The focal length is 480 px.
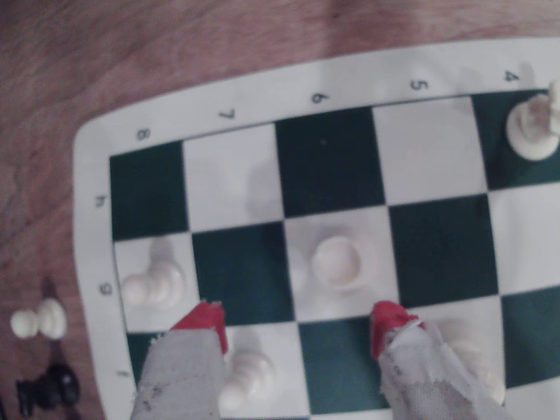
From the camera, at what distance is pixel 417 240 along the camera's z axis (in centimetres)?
16.6

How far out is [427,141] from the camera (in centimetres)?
16.8

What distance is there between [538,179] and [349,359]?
98mm

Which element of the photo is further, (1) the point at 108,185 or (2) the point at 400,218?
(1) the point at 108,185

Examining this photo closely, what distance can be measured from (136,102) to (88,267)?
7.5 cm

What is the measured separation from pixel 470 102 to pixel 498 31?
3.6 cm

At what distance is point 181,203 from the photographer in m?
0.187

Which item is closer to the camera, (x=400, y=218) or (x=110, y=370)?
(x=400, y=218)

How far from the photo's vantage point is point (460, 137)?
165mm

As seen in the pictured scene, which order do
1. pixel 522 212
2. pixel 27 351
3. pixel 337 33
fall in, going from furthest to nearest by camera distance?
pixel 27 351
pixel 337 33
pixel 522 212

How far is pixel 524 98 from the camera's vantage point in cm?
16.0

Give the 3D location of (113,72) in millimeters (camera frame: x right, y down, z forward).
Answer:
(-79, -64, 200)

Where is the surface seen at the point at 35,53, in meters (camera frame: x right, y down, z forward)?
(-0.140, -0.088, 0.216)

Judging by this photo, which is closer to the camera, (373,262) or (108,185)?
(373,262)

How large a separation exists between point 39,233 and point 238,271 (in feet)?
0.349

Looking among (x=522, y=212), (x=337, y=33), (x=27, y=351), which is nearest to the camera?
(x=522, y=212)

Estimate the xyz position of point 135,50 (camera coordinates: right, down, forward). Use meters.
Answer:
(-0.068, -0.073, 0.199)

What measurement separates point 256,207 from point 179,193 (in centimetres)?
3.3

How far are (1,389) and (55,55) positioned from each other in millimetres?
189

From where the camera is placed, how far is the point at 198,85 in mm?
190

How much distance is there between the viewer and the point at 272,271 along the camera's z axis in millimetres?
176

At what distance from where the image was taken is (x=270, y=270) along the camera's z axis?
0.177 m

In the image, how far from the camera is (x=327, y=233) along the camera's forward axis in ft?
0.567
